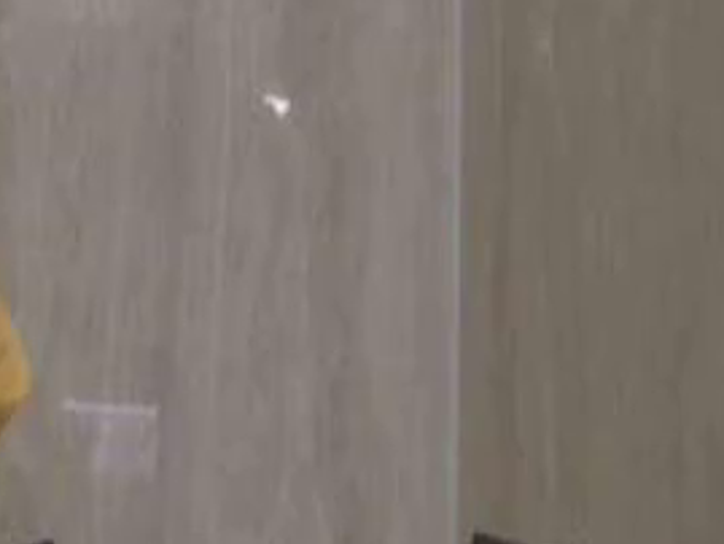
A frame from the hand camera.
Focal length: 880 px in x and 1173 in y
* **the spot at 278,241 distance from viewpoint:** 61.5 cm.
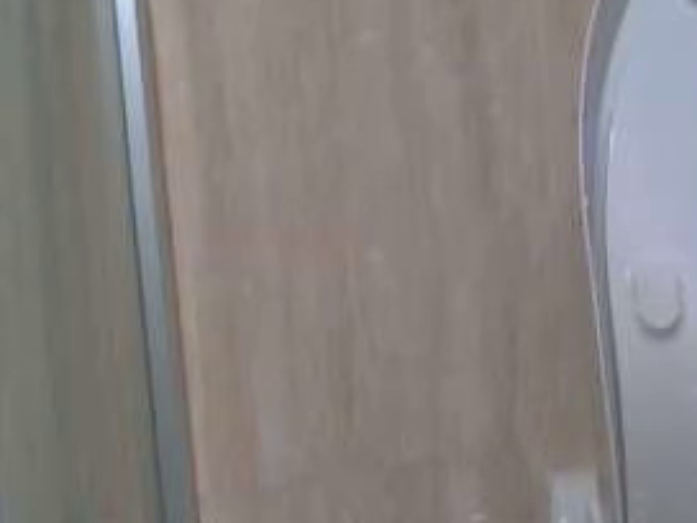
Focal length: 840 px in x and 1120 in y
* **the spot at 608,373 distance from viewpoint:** 57.5 cm.
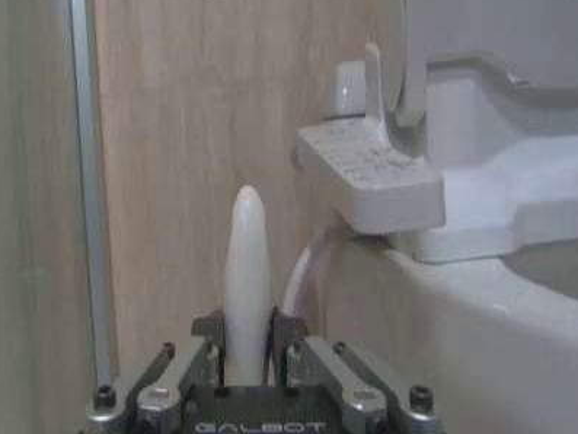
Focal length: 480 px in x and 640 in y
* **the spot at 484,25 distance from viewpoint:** 48.0 cm.
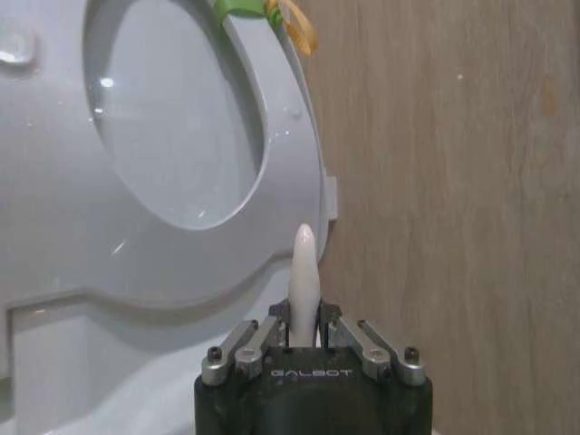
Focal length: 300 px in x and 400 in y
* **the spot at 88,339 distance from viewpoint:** 26.5 cm.
